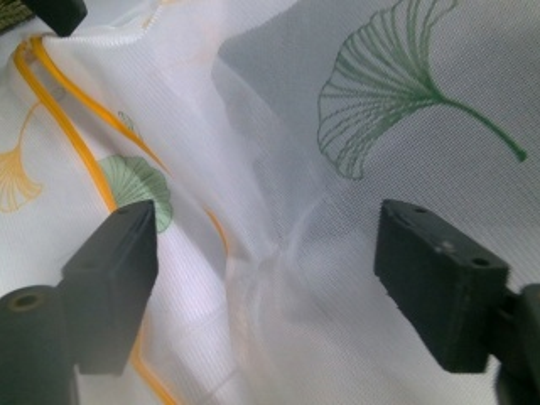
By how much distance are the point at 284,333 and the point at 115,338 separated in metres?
0.075

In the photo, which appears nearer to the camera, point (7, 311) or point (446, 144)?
point (7, 311)

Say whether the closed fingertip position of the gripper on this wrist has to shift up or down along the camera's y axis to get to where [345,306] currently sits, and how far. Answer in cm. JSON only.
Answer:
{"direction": "down", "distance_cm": 3.1}

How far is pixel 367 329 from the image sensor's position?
0.431 feet

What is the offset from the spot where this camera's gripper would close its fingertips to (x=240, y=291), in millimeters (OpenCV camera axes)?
(-10, 27, 26)

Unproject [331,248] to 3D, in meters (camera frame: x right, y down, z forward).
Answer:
(0.024, 0.018, 0.147)

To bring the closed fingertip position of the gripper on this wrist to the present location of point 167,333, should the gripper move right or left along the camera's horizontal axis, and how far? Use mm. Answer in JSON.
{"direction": "left", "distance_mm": 36}

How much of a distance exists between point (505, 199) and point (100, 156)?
0.170 metres

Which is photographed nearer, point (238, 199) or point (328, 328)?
point (328, 328)

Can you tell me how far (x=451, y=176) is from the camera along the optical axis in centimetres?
13.9

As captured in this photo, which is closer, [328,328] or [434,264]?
[434,264]

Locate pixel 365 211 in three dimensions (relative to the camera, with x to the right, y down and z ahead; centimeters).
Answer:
(3.8, 0.4, 15.2)

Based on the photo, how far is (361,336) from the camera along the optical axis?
0.427 feet

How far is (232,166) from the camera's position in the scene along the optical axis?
0.165 meters

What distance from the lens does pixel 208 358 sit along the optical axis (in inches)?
5.02

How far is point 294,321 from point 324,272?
0.072 feet

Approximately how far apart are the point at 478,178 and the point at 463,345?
0.262 feet

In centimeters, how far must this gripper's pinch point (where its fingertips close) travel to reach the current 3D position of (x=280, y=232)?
3.9

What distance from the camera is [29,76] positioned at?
197 mm

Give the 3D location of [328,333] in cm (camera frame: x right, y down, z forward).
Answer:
(2.0, 4.6, 13.1)

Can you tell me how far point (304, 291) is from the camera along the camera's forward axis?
0.139 m

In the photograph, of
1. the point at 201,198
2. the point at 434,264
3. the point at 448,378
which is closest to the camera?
the point at 434,264

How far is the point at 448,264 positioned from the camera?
2.94 inches

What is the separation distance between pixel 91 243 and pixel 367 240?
4.13 inches

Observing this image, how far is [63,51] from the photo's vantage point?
179mm

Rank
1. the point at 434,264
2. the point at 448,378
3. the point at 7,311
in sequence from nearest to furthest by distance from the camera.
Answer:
the point at 7,311 → the point at 434,264 → the point at 448,378

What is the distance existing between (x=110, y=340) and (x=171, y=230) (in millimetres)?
87
